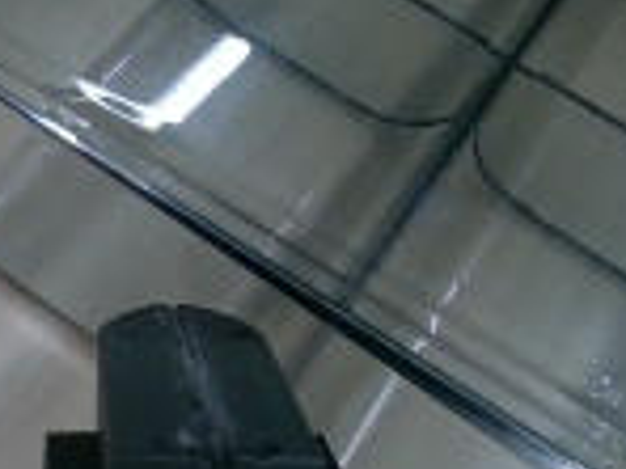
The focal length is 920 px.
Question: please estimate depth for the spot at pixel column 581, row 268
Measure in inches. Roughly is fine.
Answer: The depth is 6 in.

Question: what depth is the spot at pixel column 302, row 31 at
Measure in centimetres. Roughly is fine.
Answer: About 17 cm from the camera.

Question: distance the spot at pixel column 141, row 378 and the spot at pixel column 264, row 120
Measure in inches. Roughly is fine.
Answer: About 3 in.

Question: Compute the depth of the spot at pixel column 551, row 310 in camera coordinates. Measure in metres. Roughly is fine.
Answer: I'd say 0.15 m.

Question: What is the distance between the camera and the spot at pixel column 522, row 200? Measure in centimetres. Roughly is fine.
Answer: Estimated at 16 cm.

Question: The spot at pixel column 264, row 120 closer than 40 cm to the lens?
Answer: Yes

